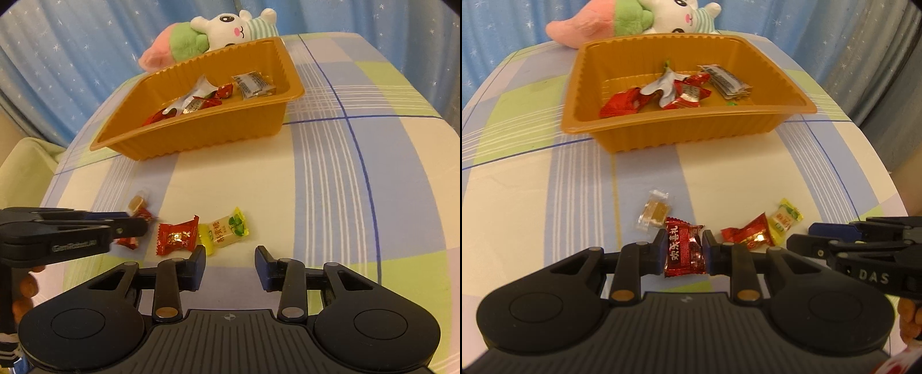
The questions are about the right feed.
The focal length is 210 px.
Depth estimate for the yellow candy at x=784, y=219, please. 19.5 centimeters
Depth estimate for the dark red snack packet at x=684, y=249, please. 15.7 centimeters
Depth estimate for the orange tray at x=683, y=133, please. 21.6 centimeters
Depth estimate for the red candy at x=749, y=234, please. 17.9 centimeters
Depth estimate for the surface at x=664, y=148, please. 23.9 centimeters
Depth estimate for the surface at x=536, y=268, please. 15.1 centimeters
